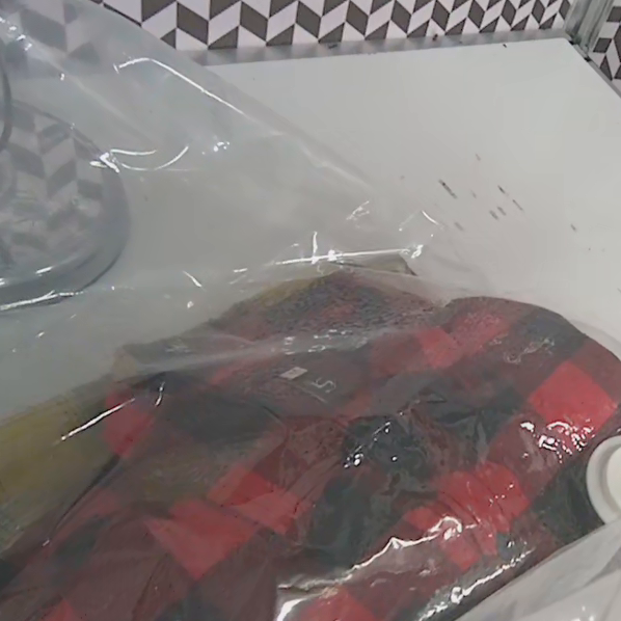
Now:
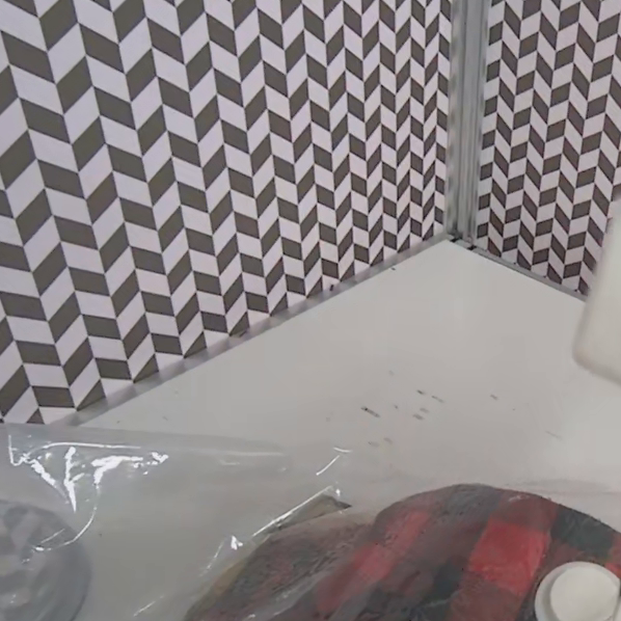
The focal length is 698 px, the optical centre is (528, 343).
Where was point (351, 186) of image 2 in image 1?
out of view
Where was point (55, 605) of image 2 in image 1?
[88, 251]
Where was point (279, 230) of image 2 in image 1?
out of view
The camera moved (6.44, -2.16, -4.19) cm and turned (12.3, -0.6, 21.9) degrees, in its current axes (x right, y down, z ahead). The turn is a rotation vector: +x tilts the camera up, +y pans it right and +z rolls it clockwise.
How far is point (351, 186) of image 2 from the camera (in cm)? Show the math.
Same point in image 1: out of view, so can't triangulate
Estimated depth: about 77.4 cm
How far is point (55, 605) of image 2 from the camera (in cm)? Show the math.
Same point in image 1: (88, 251)
Lens distortion: small, but non-square pixels can throw off triangulation
Estimated depth: about 43.7 cm
